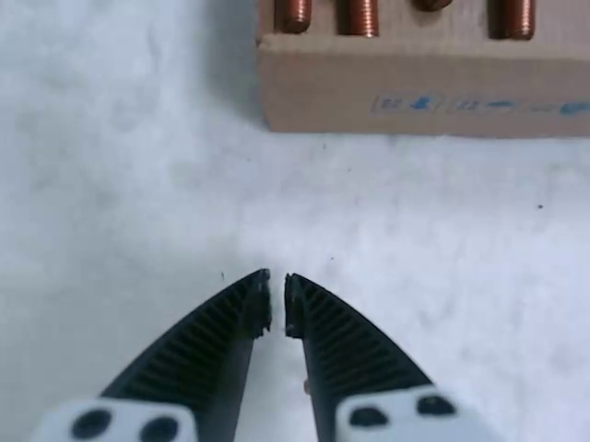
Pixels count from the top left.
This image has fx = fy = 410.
pixel (x=406, y=322) distance from viewpoint (inches) ... 5.4
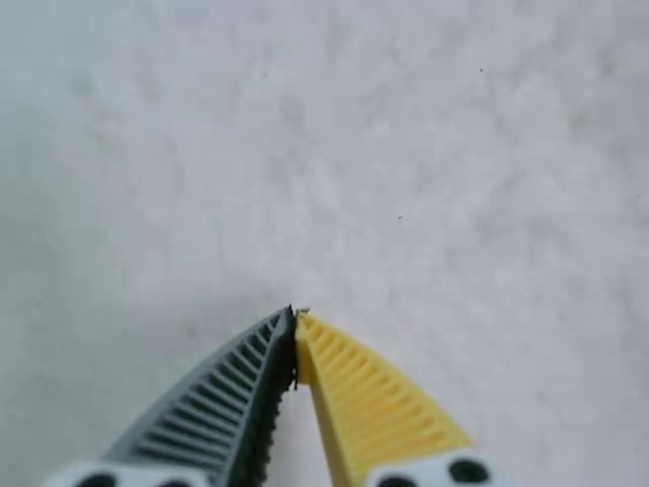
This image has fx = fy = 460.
pixel (x=299, y=263) distance from viewpoint (inches) ... 6.3
